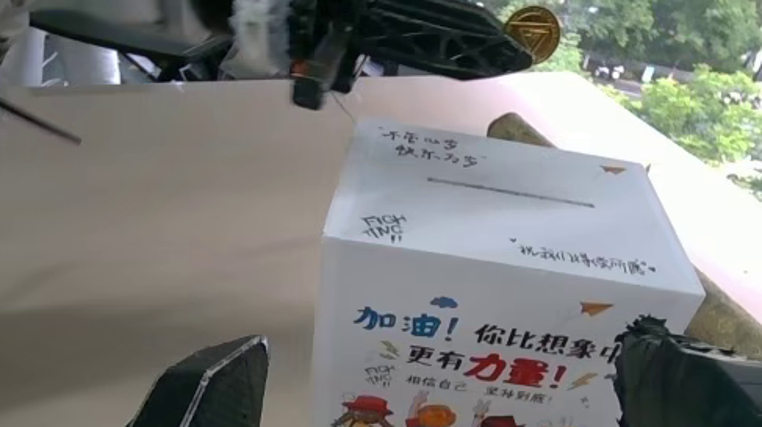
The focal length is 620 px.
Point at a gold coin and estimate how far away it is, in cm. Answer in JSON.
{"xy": [531, 30], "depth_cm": 29.9}
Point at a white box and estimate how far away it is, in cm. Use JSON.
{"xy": [501, 326], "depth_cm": 29.9}
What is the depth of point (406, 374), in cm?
32.2
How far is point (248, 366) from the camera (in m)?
0.092
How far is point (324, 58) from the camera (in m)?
0.268
